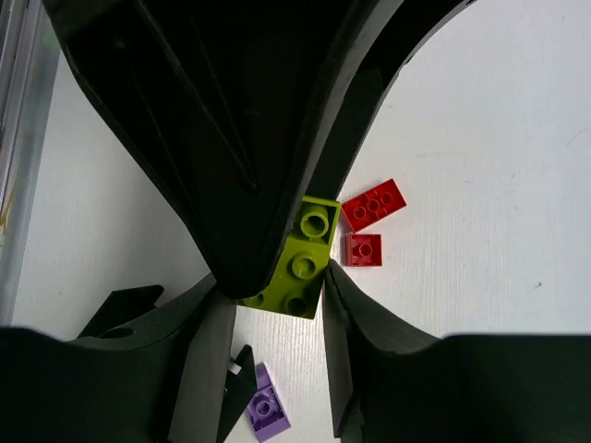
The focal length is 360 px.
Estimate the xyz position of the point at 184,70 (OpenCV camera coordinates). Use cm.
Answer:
(-2.4, -3.4, 7.8)

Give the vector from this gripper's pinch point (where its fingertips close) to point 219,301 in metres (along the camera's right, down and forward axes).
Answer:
(-0.016, 0.005, -0.042)

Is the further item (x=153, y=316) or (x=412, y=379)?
(x=153, y=316)

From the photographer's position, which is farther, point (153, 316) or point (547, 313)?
point (547, 313)

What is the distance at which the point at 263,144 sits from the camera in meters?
0.085

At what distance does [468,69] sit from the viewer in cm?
42.2

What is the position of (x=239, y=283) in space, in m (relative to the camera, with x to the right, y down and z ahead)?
(-0.016, 0.017, 0.106)

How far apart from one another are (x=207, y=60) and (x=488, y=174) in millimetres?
408

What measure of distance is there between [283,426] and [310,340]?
8.1cm

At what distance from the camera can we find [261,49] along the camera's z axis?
0.251 feet

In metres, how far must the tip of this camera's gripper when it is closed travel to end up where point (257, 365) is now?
0.231

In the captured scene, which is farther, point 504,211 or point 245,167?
point 504,211

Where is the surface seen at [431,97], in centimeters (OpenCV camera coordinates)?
(15.5, -14.8, 41.0)

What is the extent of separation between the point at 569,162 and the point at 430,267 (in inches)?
8.74

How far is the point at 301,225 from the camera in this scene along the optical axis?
123mm

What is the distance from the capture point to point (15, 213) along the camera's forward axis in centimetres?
33.7

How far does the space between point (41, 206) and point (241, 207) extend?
1.081ft

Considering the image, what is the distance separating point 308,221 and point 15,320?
333 mm

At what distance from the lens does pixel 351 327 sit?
0.267 feet

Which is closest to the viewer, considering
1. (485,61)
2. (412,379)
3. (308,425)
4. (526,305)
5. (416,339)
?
(412,379)

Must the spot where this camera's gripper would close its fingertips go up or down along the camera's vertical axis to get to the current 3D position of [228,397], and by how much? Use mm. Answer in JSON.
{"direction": "down", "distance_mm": 87}

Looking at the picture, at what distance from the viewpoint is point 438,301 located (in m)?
0.382

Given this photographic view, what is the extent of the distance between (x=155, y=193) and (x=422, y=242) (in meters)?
0.279

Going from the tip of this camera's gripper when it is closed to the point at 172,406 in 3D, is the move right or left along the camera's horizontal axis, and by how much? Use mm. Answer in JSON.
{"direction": "left", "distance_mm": 17}

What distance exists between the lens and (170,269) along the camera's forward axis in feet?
1.135

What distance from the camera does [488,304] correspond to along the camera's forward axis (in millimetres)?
390

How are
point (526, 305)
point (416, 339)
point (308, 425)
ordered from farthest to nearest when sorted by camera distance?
point (526, 305), point (308, 425), point (416, 339)
